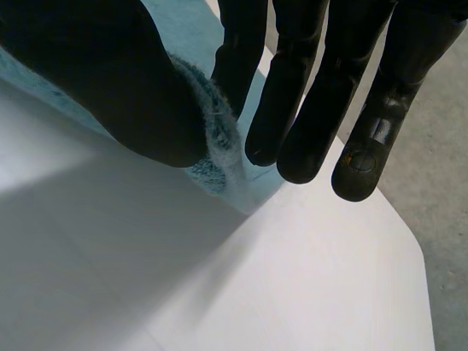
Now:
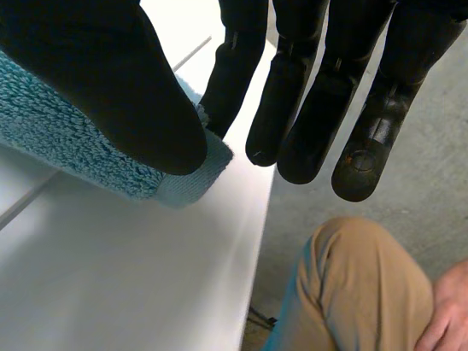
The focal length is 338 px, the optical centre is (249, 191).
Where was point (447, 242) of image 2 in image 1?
out of view
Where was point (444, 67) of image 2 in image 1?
out of view
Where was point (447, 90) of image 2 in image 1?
out of view
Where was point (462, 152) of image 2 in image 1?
out of view
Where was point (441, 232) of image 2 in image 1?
out of view
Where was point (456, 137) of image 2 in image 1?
out of view
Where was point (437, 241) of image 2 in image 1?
out of view
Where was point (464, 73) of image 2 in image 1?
out of view
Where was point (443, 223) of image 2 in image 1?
out of view
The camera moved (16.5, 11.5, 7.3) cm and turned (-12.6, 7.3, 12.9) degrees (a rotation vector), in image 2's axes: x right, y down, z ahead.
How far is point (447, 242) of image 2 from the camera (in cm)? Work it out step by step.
Same point in image 1: out of view, so can't triangulate
Estimated depth ~ 77.2 cm
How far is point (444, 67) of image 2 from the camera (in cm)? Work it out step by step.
Same point in image 1: out of view, so can't triangulate
Estimated depth ~ 56.6 cm
